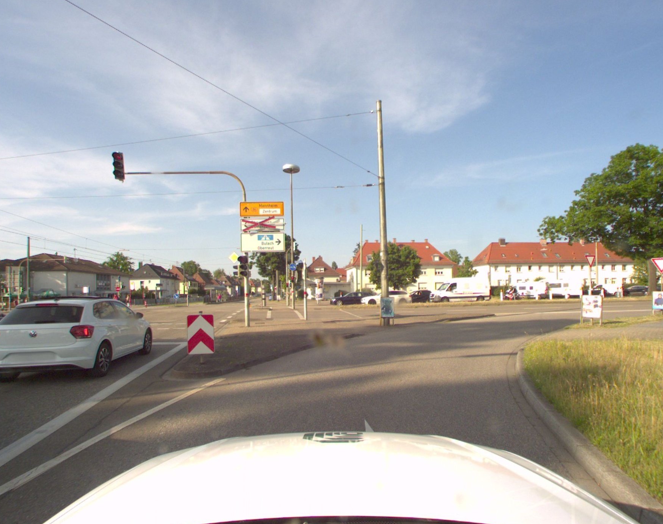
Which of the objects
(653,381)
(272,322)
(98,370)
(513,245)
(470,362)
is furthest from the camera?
(513,245)

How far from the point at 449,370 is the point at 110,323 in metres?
6.64

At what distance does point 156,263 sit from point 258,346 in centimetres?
350

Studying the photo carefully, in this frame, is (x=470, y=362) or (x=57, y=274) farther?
(x=57, y=274)

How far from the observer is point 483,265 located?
76.8 meters

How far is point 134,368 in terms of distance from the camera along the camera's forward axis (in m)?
7.23

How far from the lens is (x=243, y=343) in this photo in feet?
32.2

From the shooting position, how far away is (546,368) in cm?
600

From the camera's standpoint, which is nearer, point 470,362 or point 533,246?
point 470,362

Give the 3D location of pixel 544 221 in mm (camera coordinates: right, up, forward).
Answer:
(22639, 4131, 39688)

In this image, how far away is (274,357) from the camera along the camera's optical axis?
830 centimetres

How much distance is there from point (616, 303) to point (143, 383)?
1431 inches

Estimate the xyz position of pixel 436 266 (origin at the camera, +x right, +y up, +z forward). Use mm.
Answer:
(20898, -1077, 73353)

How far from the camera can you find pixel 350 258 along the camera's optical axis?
77.0 m

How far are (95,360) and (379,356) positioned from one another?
576cm

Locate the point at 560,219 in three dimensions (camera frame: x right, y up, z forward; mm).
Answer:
(23376, 4138, 38141)

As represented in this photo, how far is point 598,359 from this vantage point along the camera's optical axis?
254 inches

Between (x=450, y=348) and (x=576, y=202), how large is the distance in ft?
120

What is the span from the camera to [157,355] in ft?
28.6

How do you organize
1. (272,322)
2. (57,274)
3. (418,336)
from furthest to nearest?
(57,274)
(272,322)
(418,336)

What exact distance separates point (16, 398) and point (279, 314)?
64.0ft

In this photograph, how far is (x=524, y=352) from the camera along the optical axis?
8.22 meters

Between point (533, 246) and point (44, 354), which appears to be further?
point (533, 246)
